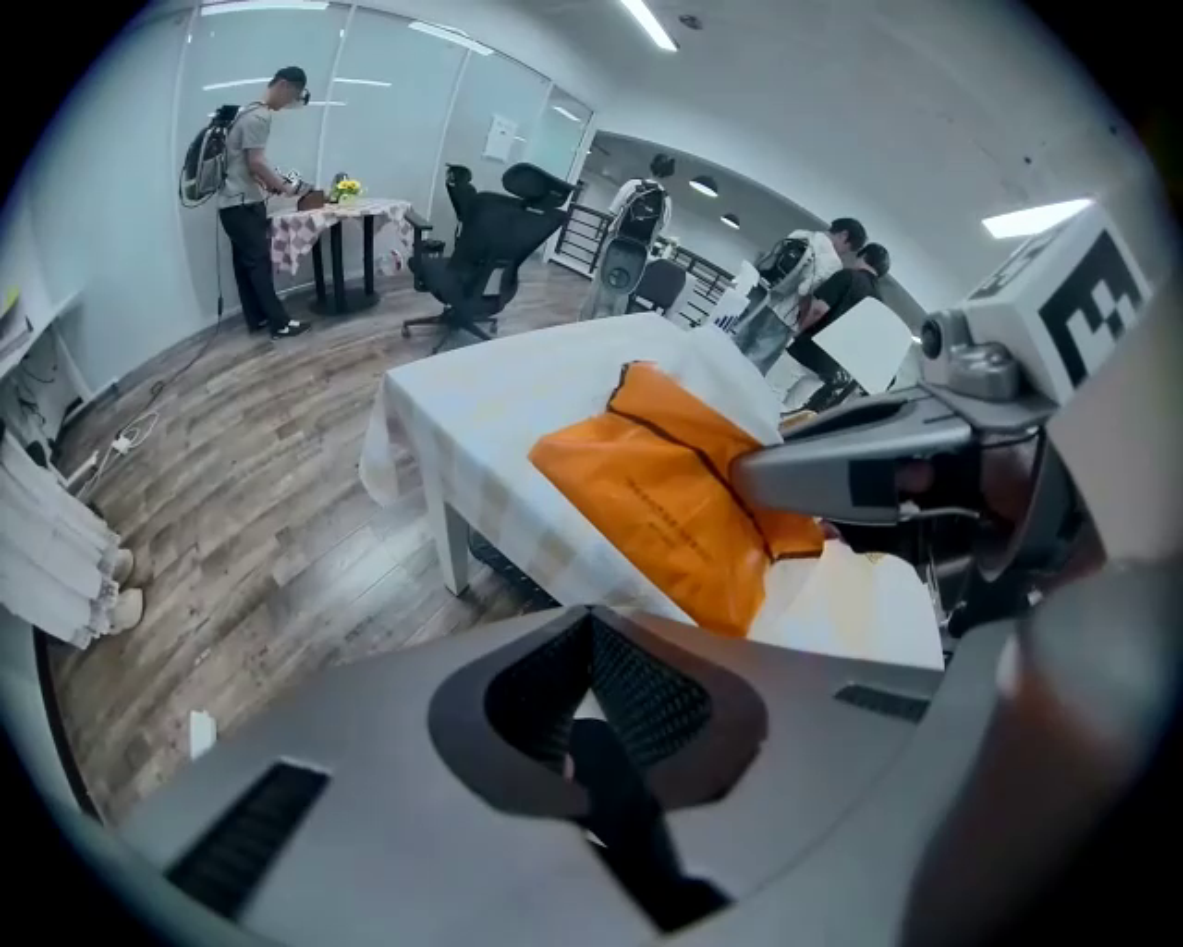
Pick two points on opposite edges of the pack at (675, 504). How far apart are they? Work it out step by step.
Real size ≈ 8.1 cm
Edges: (624, 556), (747, 433)
Apparent size = √((747 - 624)² + (556 - 433)²) = 174 px
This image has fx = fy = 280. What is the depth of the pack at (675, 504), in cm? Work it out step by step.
Distance = focal length · real size / apparent size = 280 · 8.1 / 174 = 13.0 cm
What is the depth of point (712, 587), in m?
0.119
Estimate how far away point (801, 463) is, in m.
0.089
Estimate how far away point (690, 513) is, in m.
0.124
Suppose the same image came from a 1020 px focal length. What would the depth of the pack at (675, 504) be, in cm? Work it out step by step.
Distance = focal length · real size / apparent size = 1020 · 8.1 / 174 = 47.5 cm
